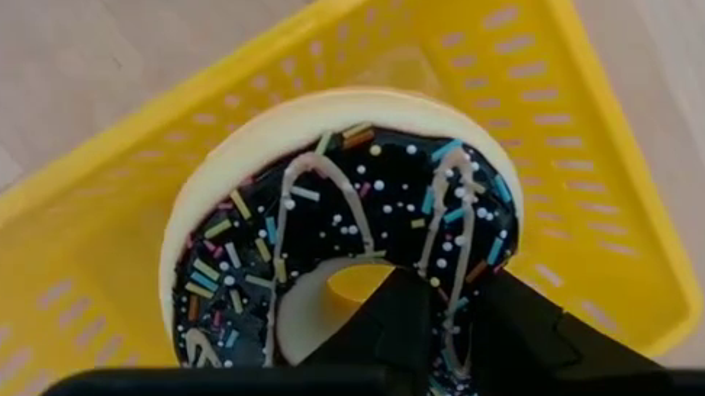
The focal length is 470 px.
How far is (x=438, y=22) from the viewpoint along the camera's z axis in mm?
132

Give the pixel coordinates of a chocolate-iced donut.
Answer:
[345,224]

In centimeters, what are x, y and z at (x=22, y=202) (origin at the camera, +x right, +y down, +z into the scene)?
(-5.9, 0.1, 8.9)

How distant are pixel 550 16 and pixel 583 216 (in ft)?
0.204

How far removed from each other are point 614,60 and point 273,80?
4.85 inches

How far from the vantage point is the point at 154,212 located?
14.5cm

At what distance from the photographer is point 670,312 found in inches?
4.82

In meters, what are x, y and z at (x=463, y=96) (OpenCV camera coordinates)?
(0.035, -0.032, 0.143)

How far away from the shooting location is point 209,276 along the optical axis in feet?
0.297

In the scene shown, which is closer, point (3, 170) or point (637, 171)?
point (637, 171)

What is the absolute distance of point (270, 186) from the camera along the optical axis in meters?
0.086

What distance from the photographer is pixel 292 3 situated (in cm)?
14.1

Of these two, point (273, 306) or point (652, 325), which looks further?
point (652, 325)

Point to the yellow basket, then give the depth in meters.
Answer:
(569, 145), 0.122 meters

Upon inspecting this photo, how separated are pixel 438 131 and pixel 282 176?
0.030 m

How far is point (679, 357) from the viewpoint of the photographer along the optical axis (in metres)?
0.182

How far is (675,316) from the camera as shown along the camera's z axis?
12.2 centimetres

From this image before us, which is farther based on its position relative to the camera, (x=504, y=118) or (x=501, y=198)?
(x=504, y=118)

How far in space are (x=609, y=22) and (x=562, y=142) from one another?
61mm
